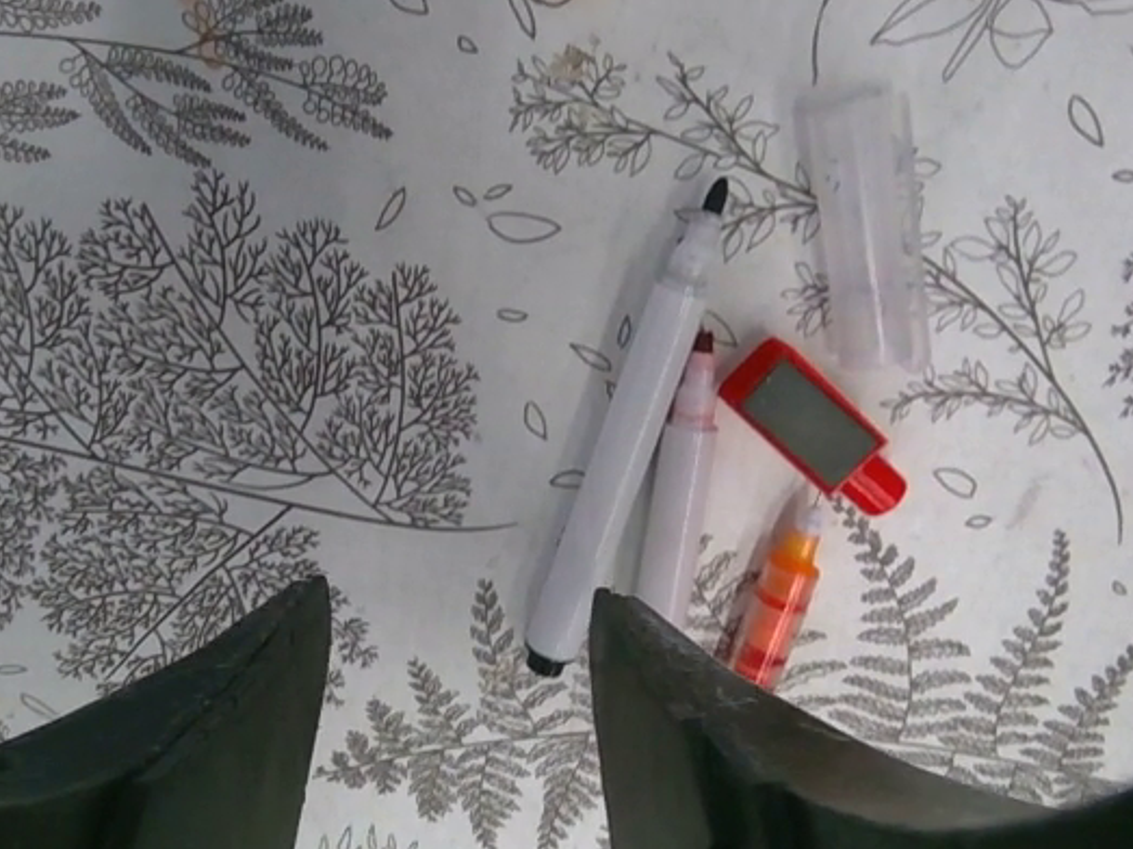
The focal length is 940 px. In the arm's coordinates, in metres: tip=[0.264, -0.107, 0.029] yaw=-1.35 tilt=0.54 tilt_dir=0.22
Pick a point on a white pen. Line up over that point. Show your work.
White pen: pixel (672, 310)
Going straight down, the gripper lands at: (451, 566)
Error right in the picture ≈ 0.035 m
Error up in the picture ≈ 0.047 m
Picture right, in the arm's axes = (cos(yaw), sin(yaw)) = (cos(-1.35), sin(-1.35)) = (0.219, -0.976)
Picture up, in the arm's axes = (-sin(yaw), cos(yaw)) = (0.976, 0.219)
Move = error right × picture right + error up × picture up = 0.035 × (0.219, -0.976) + 0.047 × (0.976, 0.219) = (0.054, -0.024) m
New position = tip + move = (0.264, -0.107) + (0.054, -0.024) = (0.318, -0.131) m
Length of the move = √(0.054² + (-0.024)²) = 0.059 m
Lined up before the move (within 0.02 m)? 0.059 ≥ 0.02, so no
